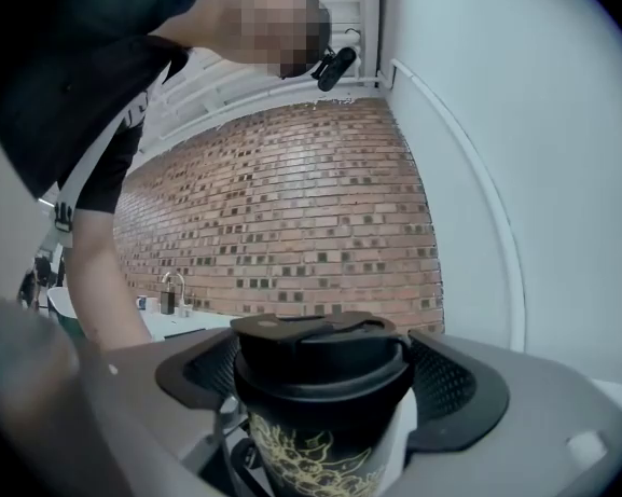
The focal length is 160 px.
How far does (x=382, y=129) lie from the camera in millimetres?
908

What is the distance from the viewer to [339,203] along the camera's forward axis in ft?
2.667

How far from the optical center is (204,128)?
1307 mm

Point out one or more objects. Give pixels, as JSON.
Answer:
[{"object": "lid", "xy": [321, 351]}]

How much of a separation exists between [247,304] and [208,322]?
8.21 inches

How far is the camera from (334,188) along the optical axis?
33.07 inches

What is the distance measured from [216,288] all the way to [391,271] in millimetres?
902

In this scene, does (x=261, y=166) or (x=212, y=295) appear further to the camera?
(x=261, y=166)

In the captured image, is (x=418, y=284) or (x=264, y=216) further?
(x=264, y=216)

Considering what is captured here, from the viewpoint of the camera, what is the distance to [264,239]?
0.833 metres

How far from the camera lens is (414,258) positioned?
0.678m

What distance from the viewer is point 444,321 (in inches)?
22.66

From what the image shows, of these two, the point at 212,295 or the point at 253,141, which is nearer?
the point at 212,295

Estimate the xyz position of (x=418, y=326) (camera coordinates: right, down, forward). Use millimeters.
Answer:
(478, 349, 599)

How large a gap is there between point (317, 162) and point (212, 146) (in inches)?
39.66

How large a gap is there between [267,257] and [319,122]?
102.1cm

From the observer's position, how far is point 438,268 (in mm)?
643

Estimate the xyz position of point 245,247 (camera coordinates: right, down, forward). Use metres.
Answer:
(-0.352, -0.006, 0.842)
